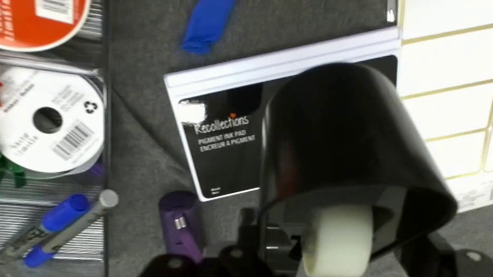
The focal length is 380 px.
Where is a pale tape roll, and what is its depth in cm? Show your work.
Pixel: (55, 152)
Edge pixels: (37, 171), (51, 72)
Apparent size = √((51 - 37)² + (171 - 72)²) = 100 px
Physical size ≈ 7.8 cm
Depth = focal length · physical size / apparent size = 380 · 7.8 / 100 = 29.6 cm
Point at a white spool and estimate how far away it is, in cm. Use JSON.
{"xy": [342, 262], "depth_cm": 15.4}
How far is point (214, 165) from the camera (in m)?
0.359
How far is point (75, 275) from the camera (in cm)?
41.9
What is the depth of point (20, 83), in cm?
27.7
